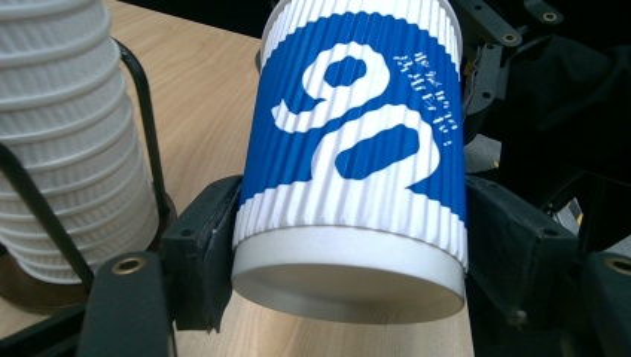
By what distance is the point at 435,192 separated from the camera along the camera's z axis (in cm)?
6.5

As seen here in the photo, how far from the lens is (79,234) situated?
160 mm

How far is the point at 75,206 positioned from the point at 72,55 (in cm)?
6.9

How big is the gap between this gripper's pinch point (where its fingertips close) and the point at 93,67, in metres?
0.112

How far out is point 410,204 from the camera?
0.062 metres

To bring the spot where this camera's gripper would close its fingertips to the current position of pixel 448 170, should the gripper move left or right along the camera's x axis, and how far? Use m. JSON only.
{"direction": "right", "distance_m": 0.018}

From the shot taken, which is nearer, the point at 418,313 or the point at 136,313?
the point at 136,313

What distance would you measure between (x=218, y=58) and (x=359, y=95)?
16.62 inches

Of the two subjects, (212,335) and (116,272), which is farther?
(212,335)

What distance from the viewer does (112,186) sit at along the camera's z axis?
15.9 centimetres

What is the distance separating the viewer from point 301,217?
0.199 feet

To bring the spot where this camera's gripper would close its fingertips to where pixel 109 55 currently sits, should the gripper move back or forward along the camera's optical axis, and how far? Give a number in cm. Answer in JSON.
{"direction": "forward", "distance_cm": 2.3}

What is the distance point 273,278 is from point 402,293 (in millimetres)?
28

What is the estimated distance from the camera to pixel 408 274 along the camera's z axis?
0.191ft

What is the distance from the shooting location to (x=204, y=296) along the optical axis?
6.8 cm

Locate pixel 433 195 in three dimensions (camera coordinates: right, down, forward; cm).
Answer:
(2.4, 0.4, 6.5)

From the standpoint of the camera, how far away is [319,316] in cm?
8.5

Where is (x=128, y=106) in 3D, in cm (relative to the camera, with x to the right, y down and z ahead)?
(-9.3, -3.6, 16.0)

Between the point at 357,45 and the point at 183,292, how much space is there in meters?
0.066

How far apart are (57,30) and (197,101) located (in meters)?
0.253

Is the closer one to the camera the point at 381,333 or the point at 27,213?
the point at 27,213

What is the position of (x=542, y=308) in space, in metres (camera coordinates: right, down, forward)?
(0.049, 0.028, 0.068)

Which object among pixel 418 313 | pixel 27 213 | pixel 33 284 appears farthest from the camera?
pixel 33 284

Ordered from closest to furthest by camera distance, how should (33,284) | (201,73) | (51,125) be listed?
1. (51,125)
2. (33,284)
3. (201,73)

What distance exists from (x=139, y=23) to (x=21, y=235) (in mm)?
430

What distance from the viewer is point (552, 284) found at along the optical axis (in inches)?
2.61

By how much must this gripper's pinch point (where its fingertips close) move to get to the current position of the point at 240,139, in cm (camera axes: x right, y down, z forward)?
(-8.5, -4.6, 21.2)
